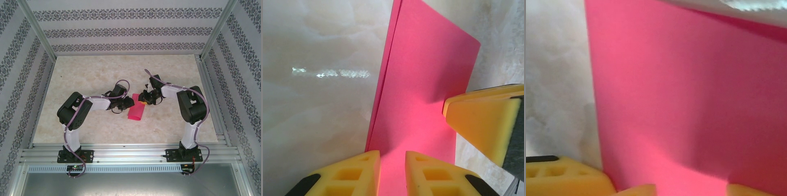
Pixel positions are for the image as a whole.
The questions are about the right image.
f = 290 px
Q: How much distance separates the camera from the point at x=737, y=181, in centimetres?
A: About 8.4 cm from the camera.
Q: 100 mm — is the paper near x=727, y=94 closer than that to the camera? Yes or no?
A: yes
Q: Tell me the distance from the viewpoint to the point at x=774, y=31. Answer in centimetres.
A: Looks like 6.2 cm.
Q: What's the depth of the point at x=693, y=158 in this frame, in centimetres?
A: Roughly 9.3 cm.
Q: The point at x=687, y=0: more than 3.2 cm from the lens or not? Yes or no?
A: yes
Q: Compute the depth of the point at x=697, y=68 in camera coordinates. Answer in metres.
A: It's roughly 0.081 m from the lens.
